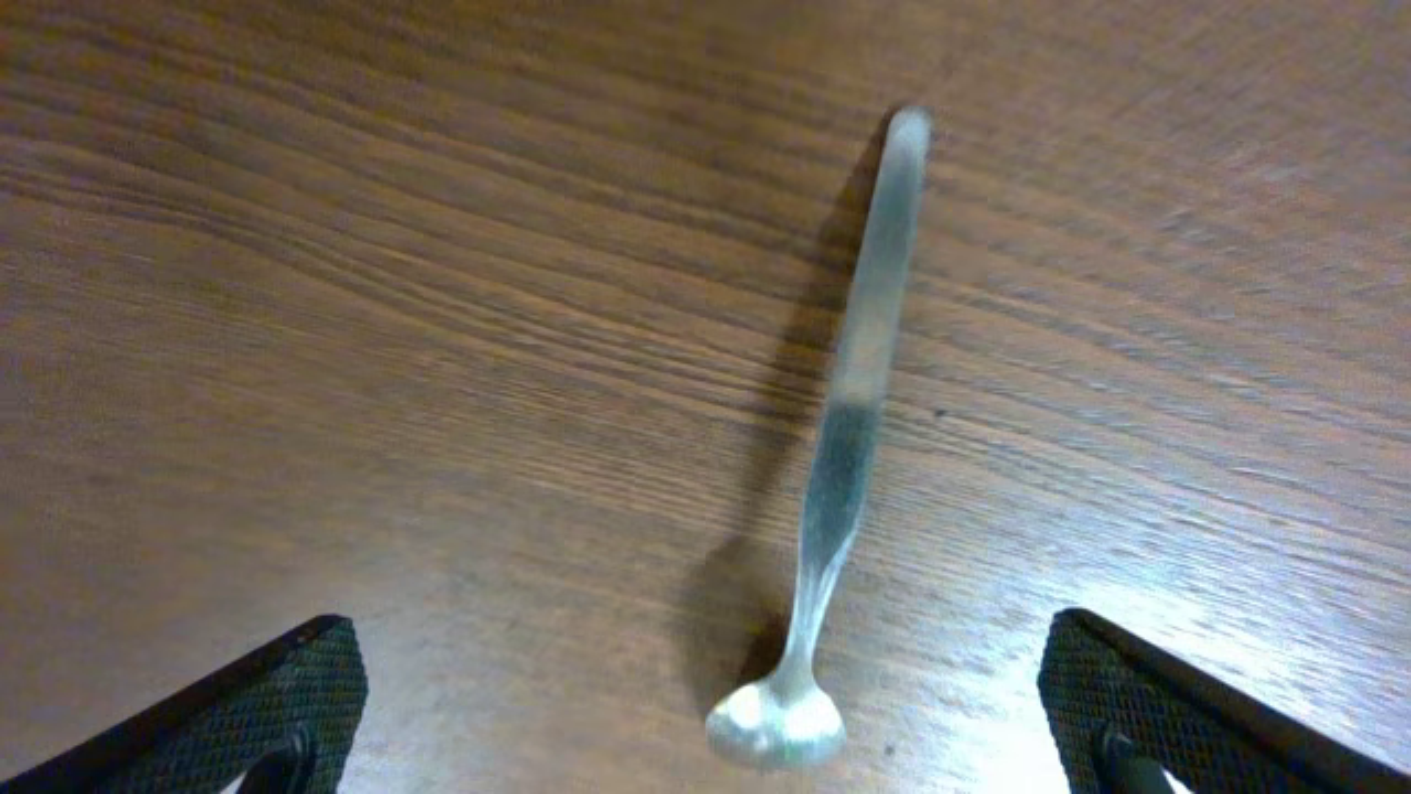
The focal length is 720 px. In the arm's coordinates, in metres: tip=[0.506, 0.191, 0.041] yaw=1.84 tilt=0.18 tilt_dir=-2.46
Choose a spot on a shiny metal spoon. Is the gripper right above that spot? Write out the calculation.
Shiny metal spoon: pixel (777, 724)
Spot straight below the gripper: (720, 502)
Gap right in the image ≈ 0.012 m
Gap up in the image ≈ -0.047 m
Image right, in the arm's axes = (cos(yaw), sin(yaw)) = (cos(1.84), sin(1.84)) = (-0.266, 0.964)
Image up, in the arm's axes = (-sin(yaw), cos(yaw)) = (-0.964, -0.266)
Move = gap right * image right + gap up * image up = 0.012 * (-0.266, 0.964) + (-0.047) * (-0.964, -0.266) = (0.042, 0.024) m
Goal = tip + move = (0.506, 0.191) + (0.042, 0.024) = (0.548, 0.215) m
Distance to move = sqrt(0.042^2 + 0.024^2) = 0.048 m
Lined up (within 0.02 m)? 0.048 >= 0.02, so no
